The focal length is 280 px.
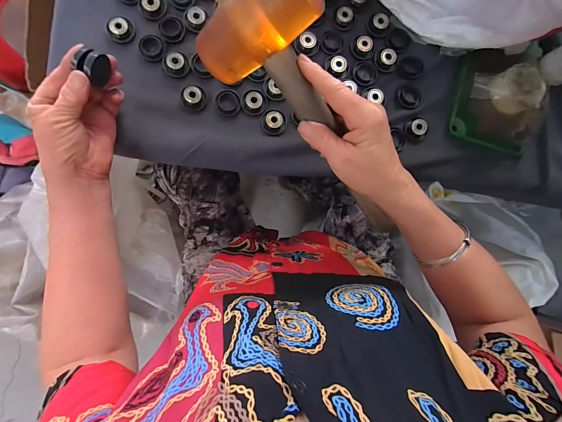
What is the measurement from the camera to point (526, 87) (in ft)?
1.148

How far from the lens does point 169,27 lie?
35.3cm

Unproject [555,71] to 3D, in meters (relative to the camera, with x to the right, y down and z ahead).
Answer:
(0.308, -0.156, 0.309)

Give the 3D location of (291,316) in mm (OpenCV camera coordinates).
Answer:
(10, 100, 263)

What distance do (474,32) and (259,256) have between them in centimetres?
41.6

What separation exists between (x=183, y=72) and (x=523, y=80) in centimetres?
43.6

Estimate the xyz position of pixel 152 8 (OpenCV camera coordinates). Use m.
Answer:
(-0.163, -0.256, 0.349)

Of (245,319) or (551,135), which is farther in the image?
(551,135)

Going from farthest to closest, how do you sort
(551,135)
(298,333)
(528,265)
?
1. (528,265)
2. (551,135)
3. (298,333)

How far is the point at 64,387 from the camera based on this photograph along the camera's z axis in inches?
10.25

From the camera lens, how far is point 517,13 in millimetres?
363

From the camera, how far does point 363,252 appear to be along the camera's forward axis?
1.523ft

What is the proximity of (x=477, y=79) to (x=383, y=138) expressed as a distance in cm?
24.0

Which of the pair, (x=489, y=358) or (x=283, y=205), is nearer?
(x=489, y=358)

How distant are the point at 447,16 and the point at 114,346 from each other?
0.585 m

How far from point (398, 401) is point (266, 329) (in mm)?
113

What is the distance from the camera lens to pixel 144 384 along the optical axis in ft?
0.790

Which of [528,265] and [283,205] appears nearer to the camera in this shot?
[528,265]

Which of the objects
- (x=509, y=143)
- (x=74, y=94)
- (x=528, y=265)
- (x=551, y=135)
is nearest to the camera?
(x=74, y=94)

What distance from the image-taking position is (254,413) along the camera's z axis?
182 millimetres

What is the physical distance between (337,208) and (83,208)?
36.9cm

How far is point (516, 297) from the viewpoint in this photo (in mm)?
286

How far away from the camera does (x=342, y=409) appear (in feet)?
0.582
